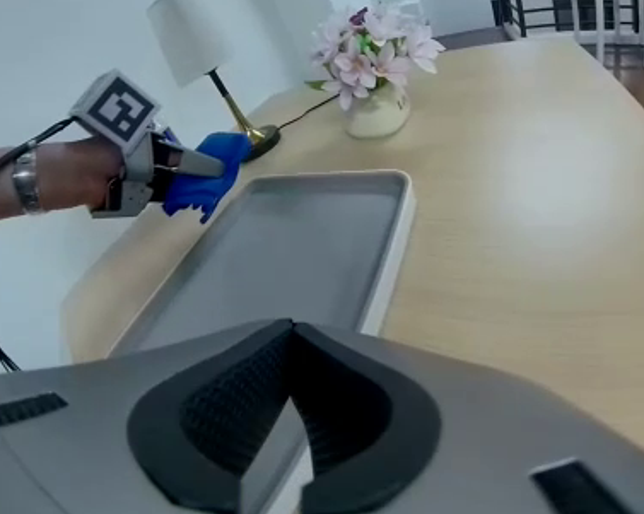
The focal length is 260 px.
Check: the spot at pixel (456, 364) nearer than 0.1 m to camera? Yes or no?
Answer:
Yes
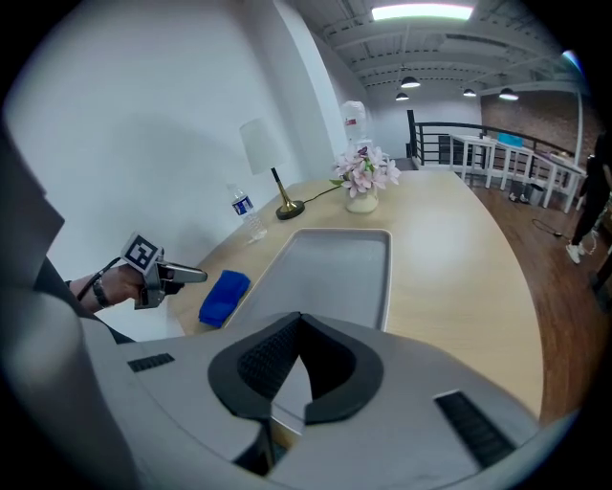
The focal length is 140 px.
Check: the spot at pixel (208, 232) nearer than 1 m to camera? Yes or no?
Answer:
Yes
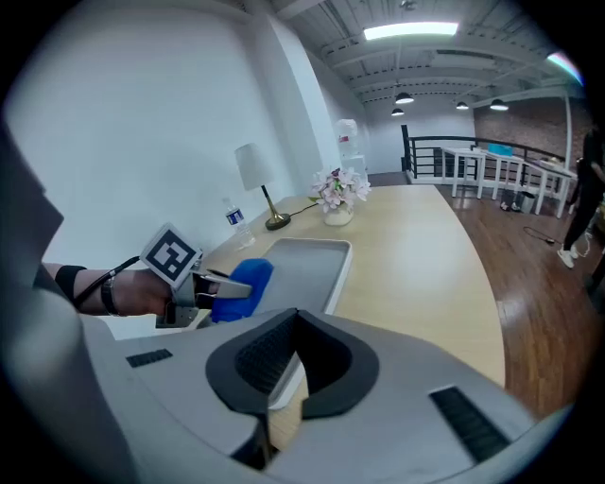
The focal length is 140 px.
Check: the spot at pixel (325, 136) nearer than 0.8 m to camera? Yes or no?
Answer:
No
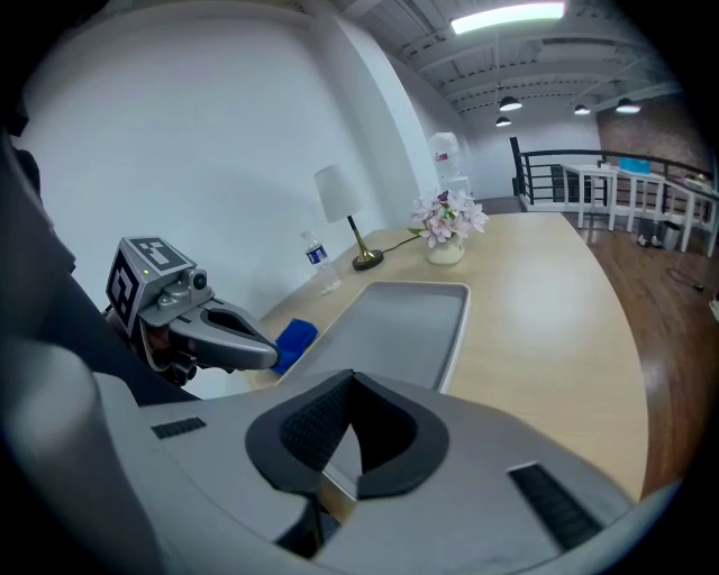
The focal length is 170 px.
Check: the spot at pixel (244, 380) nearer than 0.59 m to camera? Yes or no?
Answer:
Yes
